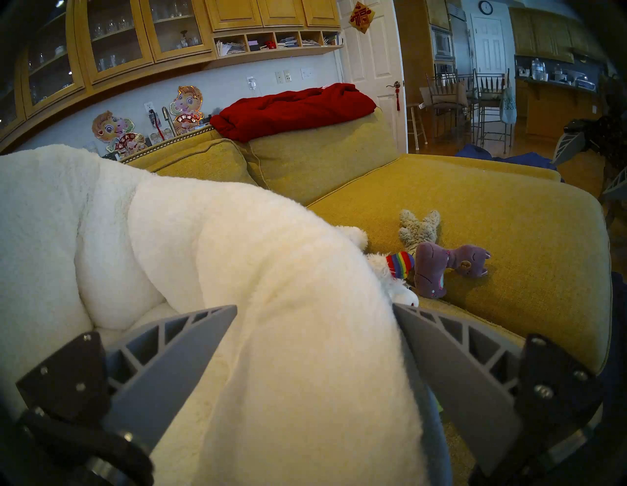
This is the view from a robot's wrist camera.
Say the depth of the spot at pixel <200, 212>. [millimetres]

The depth is 197 mm.

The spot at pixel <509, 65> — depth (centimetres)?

Roughly 325.3 cm.

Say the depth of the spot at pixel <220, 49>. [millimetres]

It's about 1461 mm away.

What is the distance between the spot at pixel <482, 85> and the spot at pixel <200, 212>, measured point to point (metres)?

approx 3.765 m

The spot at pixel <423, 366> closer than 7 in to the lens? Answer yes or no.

yes

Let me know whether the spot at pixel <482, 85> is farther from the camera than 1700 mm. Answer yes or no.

yes

